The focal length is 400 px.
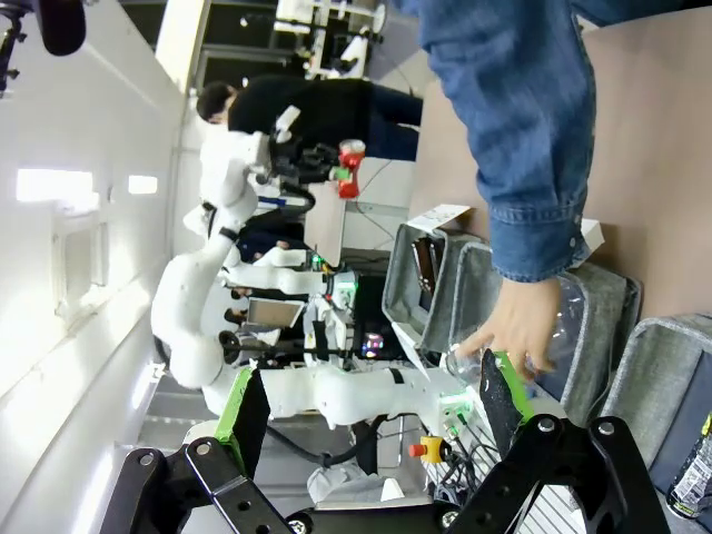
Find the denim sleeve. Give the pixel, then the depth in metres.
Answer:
[523,124], 0.283 metres

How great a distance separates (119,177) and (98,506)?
280.6cm

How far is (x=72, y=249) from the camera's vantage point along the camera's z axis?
2.328 m

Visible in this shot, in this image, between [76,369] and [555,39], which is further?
[76,369]

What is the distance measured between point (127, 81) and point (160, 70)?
1019 mm

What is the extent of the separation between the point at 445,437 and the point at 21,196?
2.361 metres

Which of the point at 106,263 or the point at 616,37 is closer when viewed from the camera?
the point at 616,37

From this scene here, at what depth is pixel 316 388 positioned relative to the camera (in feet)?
2.828

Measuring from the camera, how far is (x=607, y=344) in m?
0.371

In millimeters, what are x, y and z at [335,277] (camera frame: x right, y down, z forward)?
(-127, 14, 1992)

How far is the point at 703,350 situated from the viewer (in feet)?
0.951

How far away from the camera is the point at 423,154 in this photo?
3.161 feet

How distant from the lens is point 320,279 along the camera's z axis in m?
2.011

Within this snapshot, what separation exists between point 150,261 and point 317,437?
8.978 feet

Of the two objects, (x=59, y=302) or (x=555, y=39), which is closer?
(x=555, y=39)

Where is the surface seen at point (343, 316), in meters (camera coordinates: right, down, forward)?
(-0.090, 0.210, 2.023)

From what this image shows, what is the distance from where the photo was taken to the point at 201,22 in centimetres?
427.6

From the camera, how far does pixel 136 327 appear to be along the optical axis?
12.160ft
